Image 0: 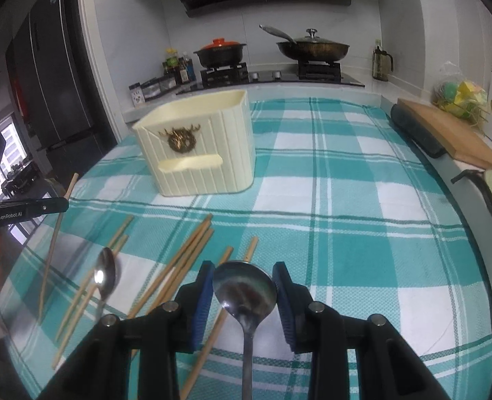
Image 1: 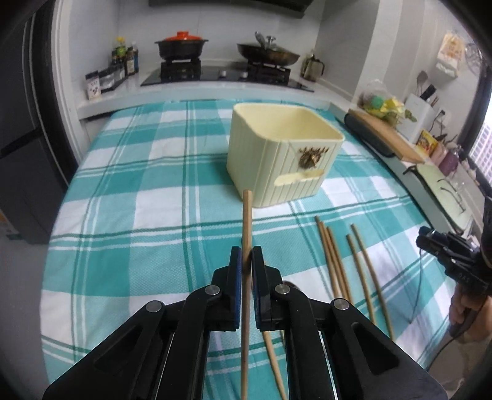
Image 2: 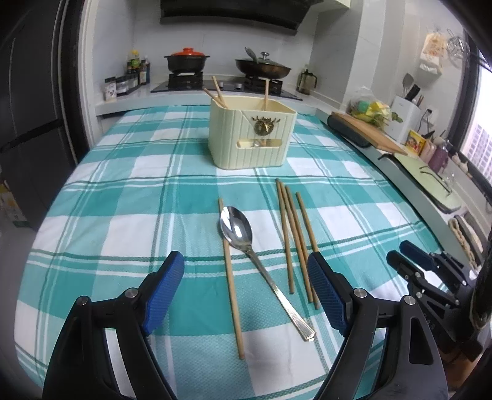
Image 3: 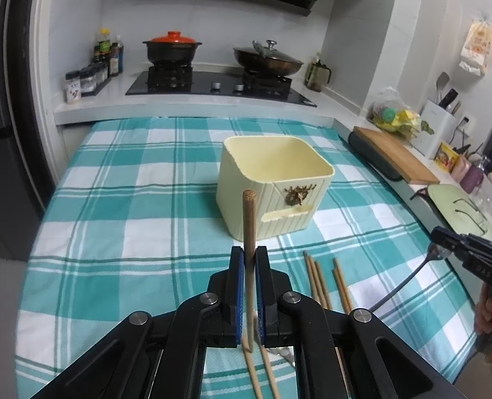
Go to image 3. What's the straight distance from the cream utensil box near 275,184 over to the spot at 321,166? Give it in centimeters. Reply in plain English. Close to 12.9 cm.
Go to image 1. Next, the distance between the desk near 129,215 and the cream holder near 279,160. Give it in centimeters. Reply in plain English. About 23.2 cm, straight-line.
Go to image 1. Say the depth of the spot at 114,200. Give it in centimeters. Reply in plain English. 26.6 cm, roughly.
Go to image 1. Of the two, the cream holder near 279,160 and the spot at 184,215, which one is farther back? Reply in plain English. My answer is the spot at 184,215.
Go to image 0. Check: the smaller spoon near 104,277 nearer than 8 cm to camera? No
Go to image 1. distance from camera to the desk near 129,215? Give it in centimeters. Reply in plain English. It's about 25.4 cm away.
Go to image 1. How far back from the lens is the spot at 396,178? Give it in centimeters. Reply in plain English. Around 45.6 cm.
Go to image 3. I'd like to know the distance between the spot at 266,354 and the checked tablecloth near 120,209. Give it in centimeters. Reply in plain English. Around 32.8 cm.
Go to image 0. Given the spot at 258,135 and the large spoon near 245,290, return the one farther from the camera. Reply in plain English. The spot at 258,135, I'd say.
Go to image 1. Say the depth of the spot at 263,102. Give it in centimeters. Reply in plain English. Maybe 62.1 cm.
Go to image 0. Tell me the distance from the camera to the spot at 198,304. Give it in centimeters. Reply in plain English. About 7.5 cm.
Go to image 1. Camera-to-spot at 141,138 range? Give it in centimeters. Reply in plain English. It's 39.4 cm away.
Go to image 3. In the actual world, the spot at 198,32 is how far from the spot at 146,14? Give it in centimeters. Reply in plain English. Roughly 30.0 cm in a straight line.
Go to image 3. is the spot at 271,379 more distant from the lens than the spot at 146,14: No
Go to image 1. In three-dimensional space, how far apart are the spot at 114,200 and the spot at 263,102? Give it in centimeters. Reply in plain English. I'd say 58.3 cm.
